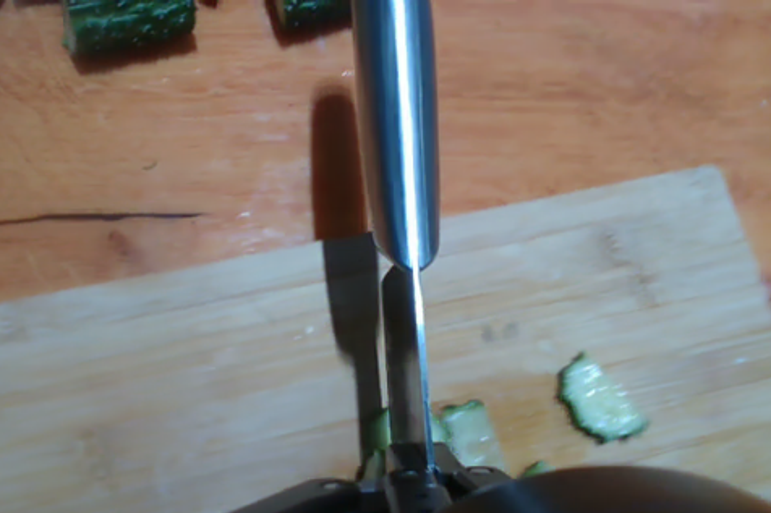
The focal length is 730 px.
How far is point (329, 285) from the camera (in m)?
0.293
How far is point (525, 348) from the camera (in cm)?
29.2
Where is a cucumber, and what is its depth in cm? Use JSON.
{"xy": [609, 419], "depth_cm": 28.5}
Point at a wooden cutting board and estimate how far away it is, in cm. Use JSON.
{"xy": [156, 395], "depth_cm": 27.8}
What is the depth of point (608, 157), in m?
0.333
